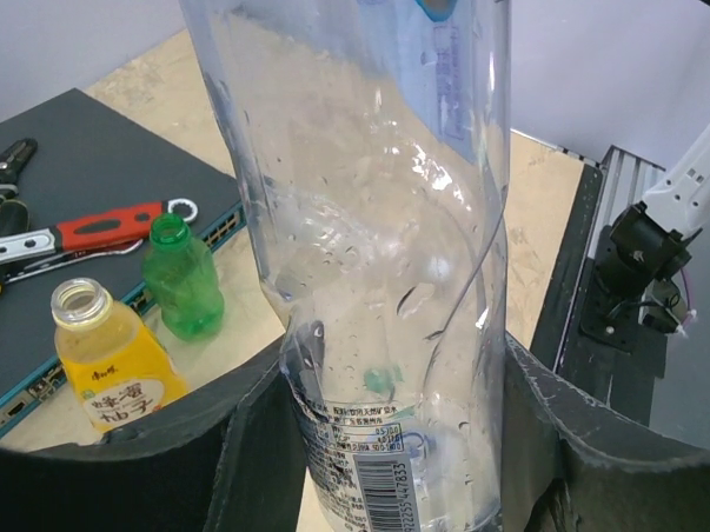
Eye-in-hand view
Q: As the wrist camera sees it, which direction, left or right, takes the gripper away from contact with the orange-yellow plastic bottle @ [114, 361]? Return JSON.
A: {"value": "right"}
Q: To bring the small green plastic bottle @ [181, 278] and the gripper together by moving only the gripper, which way should it go in the camera view: left or right? Return JSON.
A: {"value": "left"}
Q: Would a gripper entering from the left border of the photo reach the orange-yellow plastic bottle @ [114, 361] sooner than one entering from the right border? Return JSON.
A: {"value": "yes"}
Q: If the small green plastic bottle @ [181, 278] were slid sideways to the farther side edge of the photo, which edge would it reach, right or left? Return JSON.
A: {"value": "right"}
